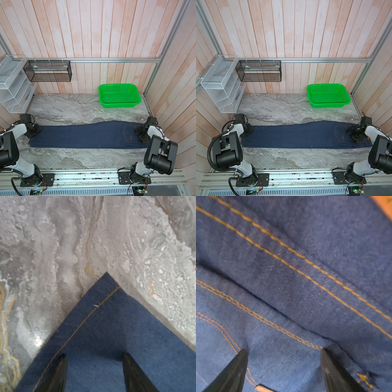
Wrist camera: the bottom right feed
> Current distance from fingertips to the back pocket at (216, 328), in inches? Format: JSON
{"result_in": 2.6}
